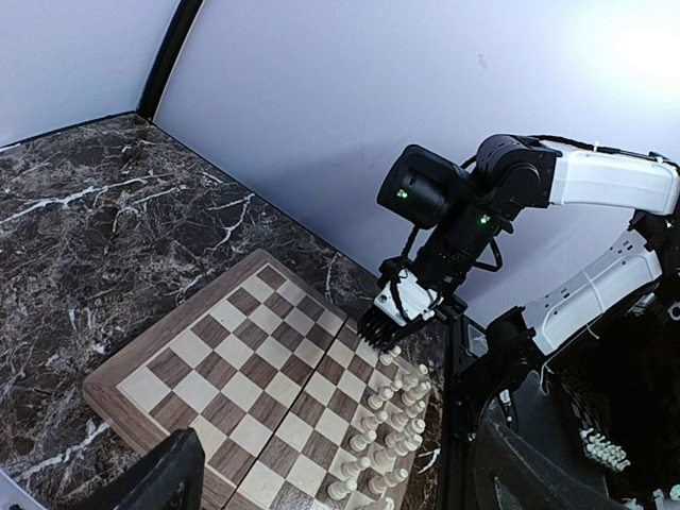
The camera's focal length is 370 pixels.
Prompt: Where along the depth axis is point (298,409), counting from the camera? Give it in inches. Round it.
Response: 13 in

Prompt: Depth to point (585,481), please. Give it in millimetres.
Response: 483 mm

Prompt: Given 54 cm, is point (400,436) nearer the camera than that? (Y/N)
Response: Y

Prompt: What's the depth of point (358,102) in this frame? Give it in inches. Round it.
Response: 22 in

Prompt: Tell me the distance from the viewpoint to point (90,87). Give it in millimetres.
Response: 476 mm

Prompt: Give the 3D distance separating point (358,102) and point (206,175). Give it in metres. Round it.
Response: 0.28 m

